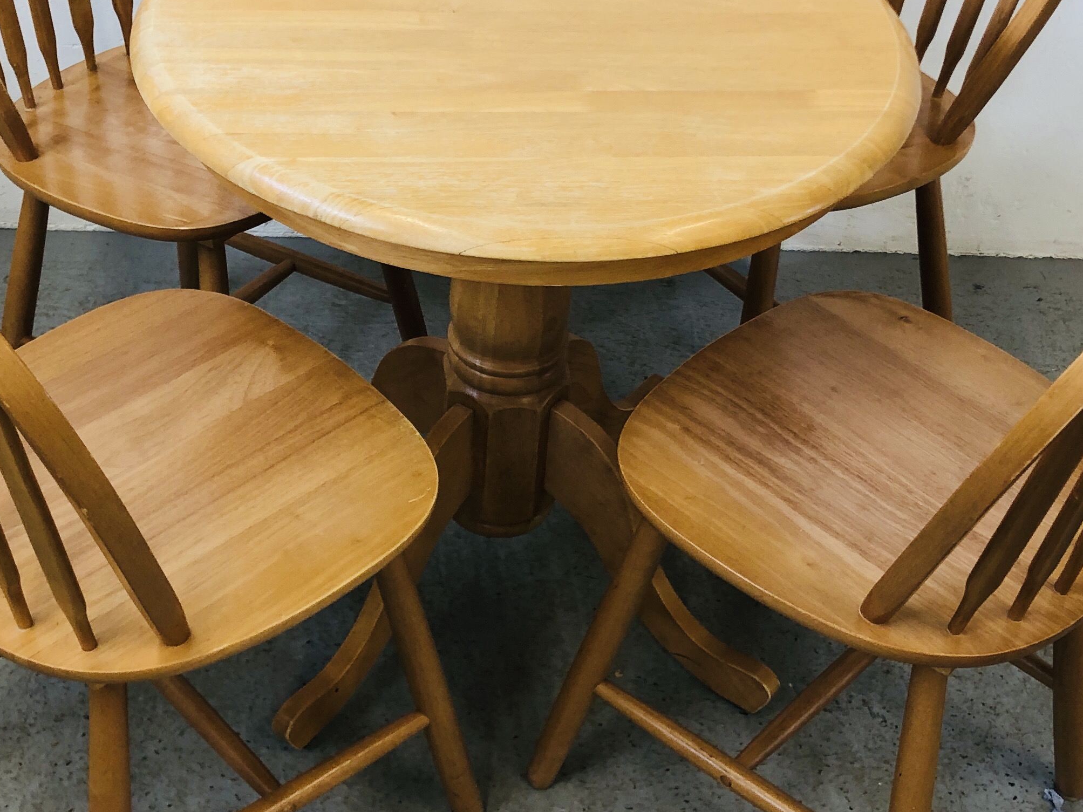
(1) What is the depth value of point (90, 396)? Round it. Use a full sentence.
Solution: In this image, the depth of point (90, 396) is roughly 159 centimetres.
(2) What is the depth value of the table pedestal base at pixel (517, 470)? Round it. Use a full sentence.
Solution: In this image, the depth of the table pedestal base at pixel (517, 470) is roughly 198 centimetres.
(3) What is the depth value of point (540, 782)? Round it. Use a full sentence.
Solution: In this image, the depth of point (540, 782) is roughly 181 centimetres.
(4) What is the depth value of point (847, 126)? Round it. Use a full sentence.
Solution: In this image, the depth of point (847, 126) is roughly 149 centimetres.
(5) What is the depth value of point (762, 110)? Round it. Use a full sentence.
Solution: In this image, the depth of point (762, 110) is roughly 151 centimetres.
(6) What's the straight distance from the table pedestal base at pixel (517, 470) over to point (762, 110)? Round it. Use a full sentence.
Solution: distance from the table pedestal base at pixel (517, 470) to point (762, 110) is roughly 67 centimetres
